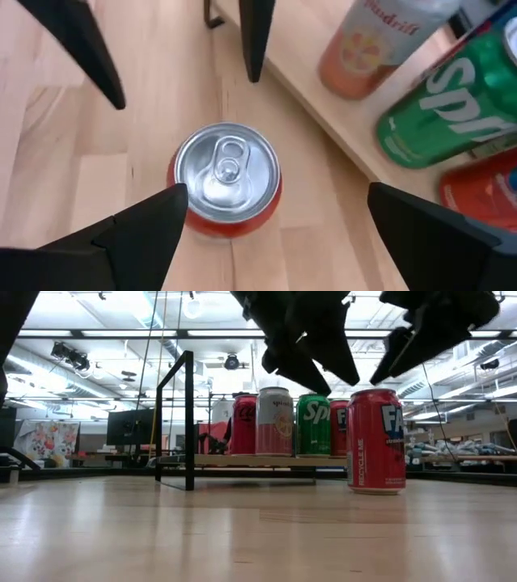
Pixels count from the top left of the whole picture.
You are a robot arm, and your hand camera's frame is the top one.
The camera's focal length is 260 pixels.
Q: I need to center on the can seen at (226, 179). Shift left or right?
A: left
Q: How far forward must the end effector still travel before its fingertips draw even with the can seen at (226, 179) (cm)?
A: 2 centimetres
